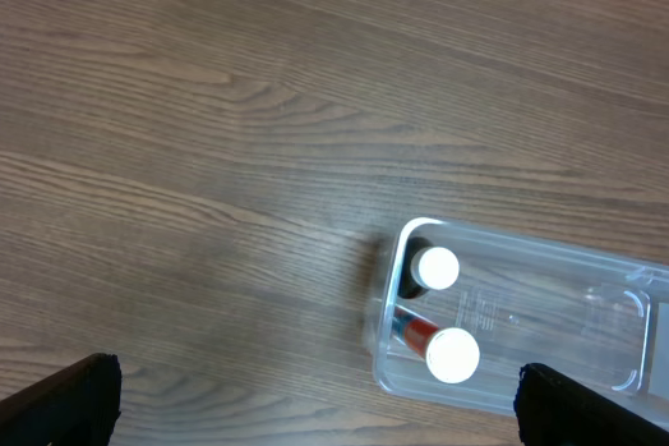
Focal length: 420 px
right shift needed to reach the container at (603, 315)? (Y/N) Y
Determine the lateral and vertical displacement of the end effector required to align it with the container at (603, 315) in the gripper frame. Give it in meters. right 0.296 and down 0.192
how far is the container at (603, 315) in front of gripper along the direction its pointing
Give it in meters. 0.273
